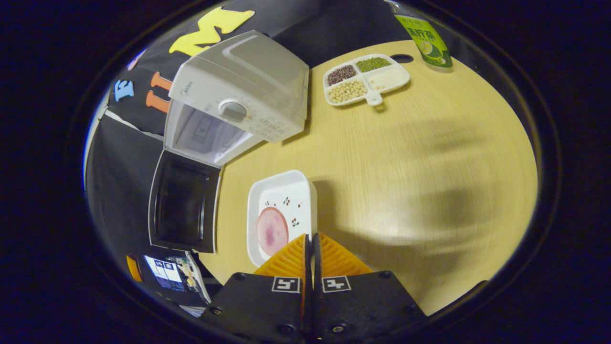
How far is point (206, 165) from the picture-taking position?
17.61 inches

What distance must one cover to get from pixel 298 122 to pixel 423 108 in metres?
0.204

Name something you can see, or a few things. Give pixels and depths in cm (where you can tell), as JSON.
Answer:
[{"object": "microwave", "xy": [244, 100], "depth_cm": 17.7}, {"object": "green bottle", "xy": [422, 36]}, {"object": "white square plate", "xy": [281, 205], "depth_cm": 20.8}]

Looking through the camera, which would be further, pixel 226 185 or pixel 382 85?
pixel 226 185

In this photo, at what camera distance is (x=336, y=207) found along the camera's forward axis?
0.640 feet

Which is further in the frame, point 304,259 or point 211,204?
point 211,204

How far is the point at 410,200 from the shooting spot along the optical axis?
5.44 inches

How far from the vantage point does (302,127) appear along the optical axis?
25.5 cm

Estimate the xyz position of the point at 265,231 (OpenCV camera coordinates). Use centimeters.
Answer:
(-6.3, 9.5, 20.8)

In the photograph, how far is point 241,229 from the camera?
31.8 centimetres

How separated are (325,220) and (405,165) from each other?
0.434ft

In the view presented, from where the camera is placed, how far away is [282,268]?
0.087m

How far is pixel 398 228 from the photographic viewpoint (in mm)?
137

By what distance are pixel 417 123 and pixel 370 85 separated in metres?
0.114

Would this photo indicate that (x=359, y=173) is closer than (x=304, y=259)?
No

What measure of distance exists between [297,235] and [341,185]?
93 millimetres

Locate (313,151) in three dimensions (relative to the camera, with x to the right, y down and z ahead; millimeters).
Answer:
(10, -47, 250)

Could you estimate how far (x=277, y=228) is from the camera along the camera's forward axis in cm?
19.6
